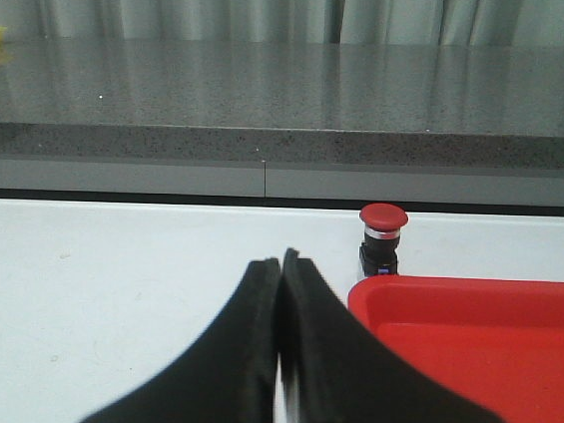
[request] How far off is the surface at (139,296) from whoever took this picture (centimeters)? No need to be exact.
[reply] Approximately 43 cm
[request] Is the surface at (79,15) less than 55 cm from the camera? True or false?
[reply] False
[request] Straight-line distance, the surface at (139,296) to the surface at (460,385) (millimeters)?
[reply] Approximately 262 mm
